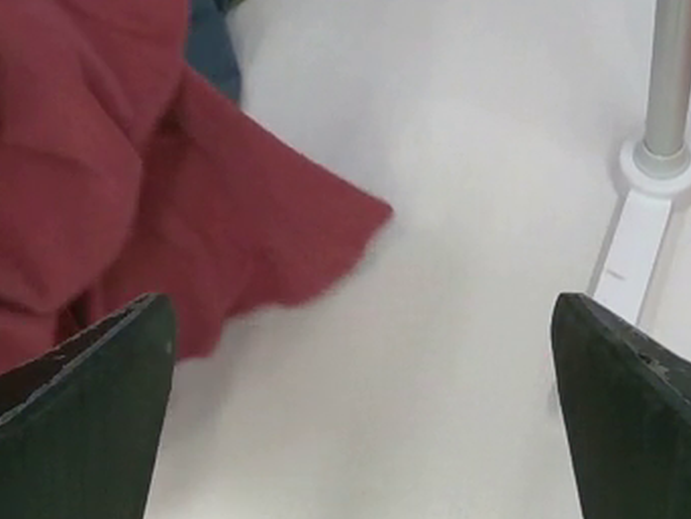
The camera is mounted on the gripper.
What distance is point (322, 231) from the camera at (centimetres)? 50.3
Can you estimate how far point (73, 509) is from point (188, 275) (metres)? 0.334
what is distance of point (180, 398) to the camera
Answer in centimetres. 53.9
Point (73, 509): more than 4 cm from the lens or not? yes
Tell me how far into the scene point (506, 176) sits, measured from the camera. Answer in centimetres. 55.7
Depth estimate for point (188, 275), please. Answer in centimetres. 43.2
